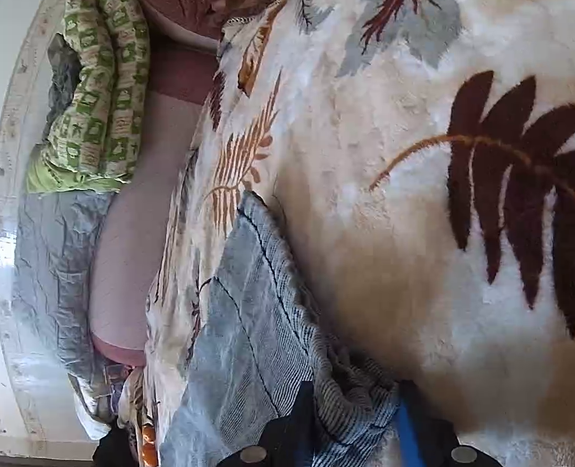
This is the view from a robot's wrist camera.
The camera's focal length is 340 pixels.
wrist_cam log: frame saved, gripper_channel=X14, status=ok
- Please compare the pants near (260, 309) and the green patterned quilt near (100, 89) and say which is nearer to the camera.
- the pants
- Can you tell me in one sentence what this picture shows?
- A grey garment with dark seams lies bunched on a cream cloth printed with leaves, with the dark tips of a gripper at the bottom edge.
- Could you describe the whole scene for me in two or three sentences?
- A soft cream cloth with brown and maroon leaf prints fills much of the view, and a crumpled grey garment lies on it near a dark gripper. Behind it is a dull pink padded surface with a green patterned cloth and a grey quilted one draped over it. A pale wall is visible at the left.
- How far away from the viewer does pixel (231, 402) sit, in centimetres?
- approx. 19.8 cm
- Which is the more faraway one, pixel (463, 455) or pixel (331, 407)?
- pixel (331, 407)
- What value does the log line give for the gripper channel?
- The gripper channel is X14.
- Say which is more distant from the camera: pixel (79, 259) or pixel (266, 158).
- pixel (79, 259)
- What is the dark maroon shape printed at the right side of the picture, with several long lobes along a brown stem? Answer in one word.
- Leaf
